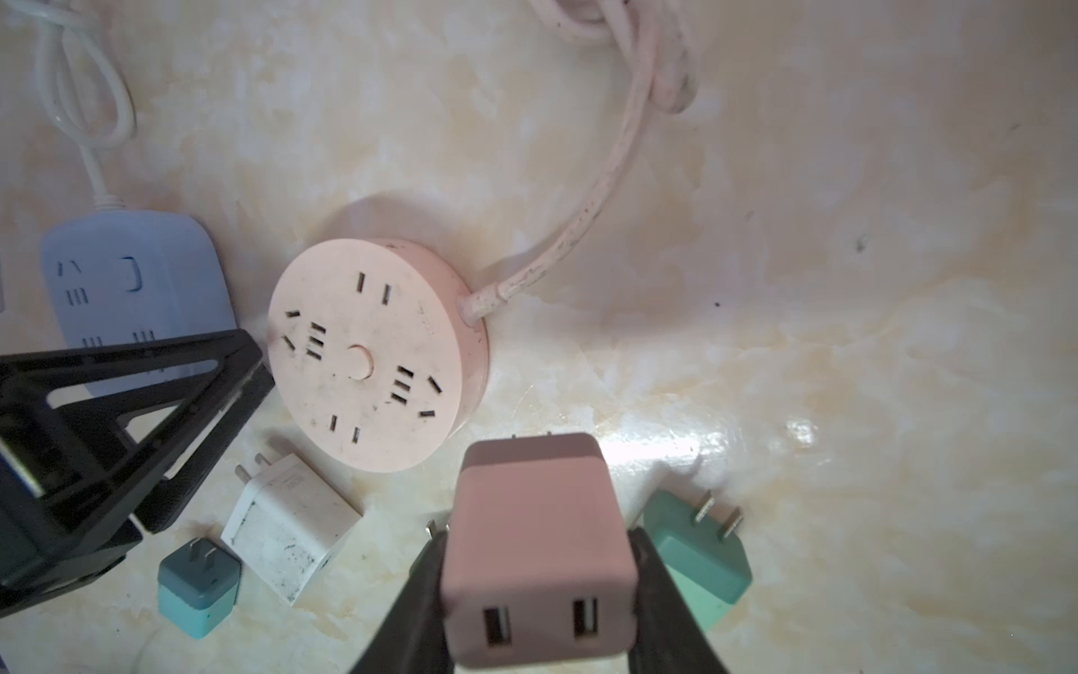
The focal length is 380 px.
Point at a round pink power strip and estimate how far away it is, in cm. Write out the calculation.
Location: (373, 350)
Edges: (378, 240), (378, 472)
Size in the image = 472 - 240 = 232 px
Actual size ≈ 9.9 cm
Depth = focal length × actual size / size in the image = 380 × 9.9 / 232 = 16.2 cm
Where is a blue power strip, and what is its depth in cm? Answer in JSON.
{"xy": [135, 292], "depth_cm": 19.2}
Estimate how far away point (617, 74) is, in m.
0.145
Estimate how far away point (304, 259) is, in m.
0.163
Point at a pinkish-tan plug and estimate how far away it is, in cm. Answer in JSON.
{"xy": [533, 501], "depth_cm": 8.5}
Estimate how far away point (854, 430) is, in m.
0.149
